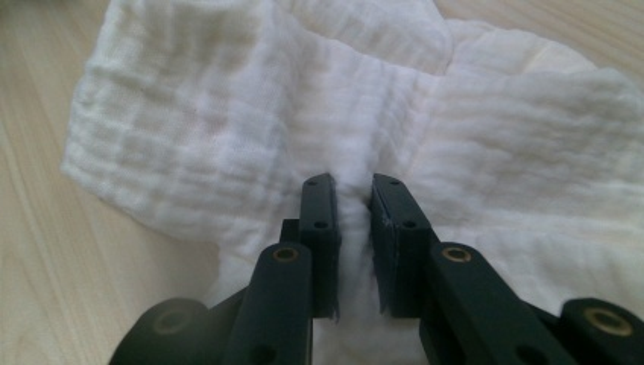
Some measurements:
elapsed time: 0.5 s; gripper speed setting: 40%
Determine whether the point at (322, 224) is positioned farther from the camera than the point at (85, 184). Reply YES or NO.
=> NO
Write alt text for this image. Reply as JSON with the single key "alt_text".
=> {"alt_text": "Black gripper fingers on either side of a fold in a crumpled white cloth on a light wood-grain surface"}
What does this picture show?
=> A black two-fingered gripper is over a crumpled white cloth on a light wood-grain surface.
Quick one: depth of the cloth at (228, 114)?
=> 4.8 inches
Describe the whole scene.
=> A wrinkled white cloth with a crinkly, gauze-like texture lies on a pale wood-grain surface. The two dark fingers of a gripper reach in from the bottom of the view, with part of the cloth bunched up between them.
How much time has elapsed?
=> The elapsed time is 0.5 s.
